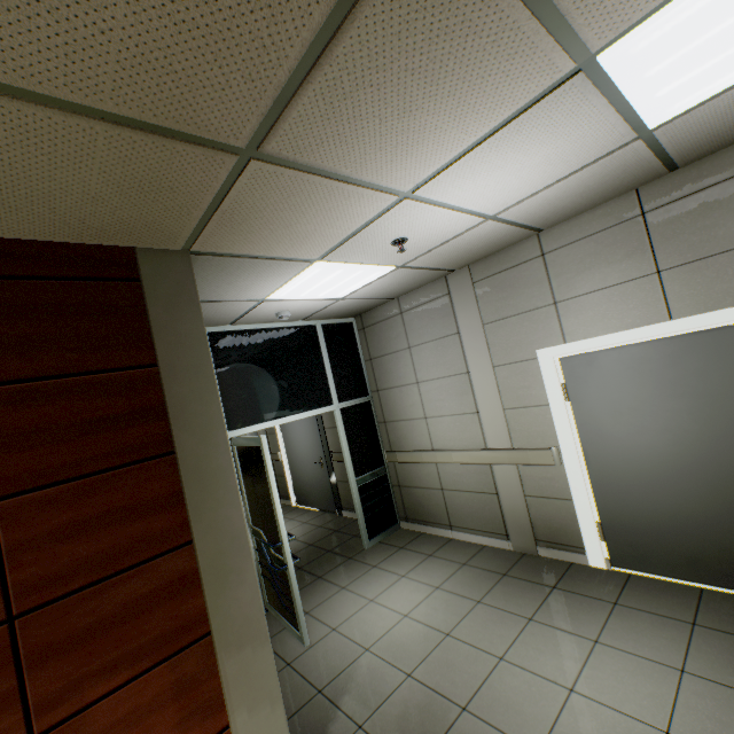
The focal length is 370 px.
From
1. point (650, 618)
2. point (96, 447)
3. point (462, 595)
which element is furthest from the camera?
point (462, 595)

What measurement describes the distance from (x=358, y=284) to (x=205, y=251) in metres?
1.84

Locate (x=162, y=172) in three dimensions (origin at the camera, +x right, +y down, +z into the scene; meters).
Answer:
(-0.86, -0.82, 1.54)

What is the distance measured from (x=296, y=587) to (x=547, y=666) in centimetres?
210

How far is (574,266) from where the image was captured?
3395mm

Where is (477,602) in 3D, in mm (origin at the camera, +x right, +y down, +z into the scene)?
(1043, 2221, 3459)

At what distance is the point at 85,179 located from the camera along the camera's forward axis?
148cm

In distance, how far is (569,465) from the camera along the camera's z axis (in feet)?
12.0

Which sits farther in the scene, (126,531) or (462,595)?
(462,595)

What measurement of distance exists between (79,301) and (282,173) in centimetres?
124

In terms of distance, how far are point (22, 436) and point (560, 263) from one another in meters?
4.06

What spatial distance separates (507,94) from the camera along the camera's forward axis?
5.06 feet

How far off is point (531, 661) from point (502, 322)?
9.65 ft

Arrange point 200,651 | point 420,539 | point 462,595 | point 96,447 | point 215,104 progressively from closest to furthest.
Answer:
point 215,104 < point 96,447 < point 200,651 < point 462,595 < point 420,539

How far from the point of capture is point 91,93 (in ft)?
3.69

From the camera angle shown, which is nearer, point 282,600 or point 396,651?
point 396,651

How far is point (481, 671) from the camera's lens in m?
2.69

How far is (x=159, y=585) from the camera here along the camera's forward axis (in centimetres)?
190

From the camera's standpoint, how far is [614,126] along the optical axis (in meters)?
1.98

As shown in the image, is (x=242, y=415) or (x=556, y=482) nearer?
(x=556, y=482)

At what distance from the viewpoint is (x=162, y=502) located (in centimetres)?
198

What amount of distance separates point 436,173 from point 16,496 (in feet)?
8.51

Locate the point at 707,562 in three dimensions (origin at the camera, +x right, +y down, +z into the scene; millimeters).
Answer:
(2743, 1578, 2961)
